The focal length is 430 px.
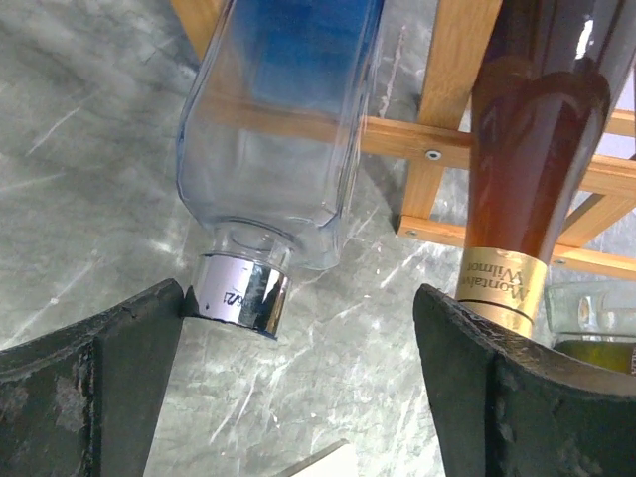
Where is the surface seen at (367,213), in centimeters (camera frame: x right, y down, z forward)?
(3.4, -1.8, 30.1)

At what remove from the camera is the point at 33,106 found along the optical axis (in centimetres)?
17.7

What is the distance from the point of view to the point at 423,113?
199 mm

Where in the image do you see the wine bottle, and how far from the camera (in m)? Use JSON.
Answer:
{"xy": [531, 130], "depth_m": 0.153}

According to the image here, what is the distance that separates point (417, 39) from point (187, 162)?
0.31 meters

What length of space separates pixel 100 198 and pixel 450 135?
16.3cm

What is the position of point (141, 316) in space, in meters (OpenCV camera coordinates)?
(-0.047, 0.021, 0.114)

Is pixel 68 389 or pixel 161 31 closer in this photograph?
pixel 68 389

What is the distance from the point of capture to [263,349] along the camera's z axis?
0.23 metres

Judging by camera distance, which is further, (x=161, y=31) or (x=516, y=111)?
(x=161, y=31)

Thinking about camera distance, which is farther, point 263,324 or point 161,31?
point 161,31

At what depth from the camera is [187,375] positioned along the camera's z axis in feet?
0.67

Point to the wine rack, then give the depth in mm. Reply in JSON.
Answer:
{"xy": [456, 80], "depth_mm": 174}

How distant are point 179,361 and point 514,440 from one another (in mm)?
165

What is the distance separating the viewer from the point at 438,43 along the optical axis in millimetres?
159

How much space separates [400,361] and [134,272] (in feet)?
0.64

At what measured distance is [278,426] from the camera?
9.20 inches

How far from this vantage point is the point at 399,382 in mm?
301

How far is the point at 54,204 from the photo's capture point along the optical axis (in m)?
0.18
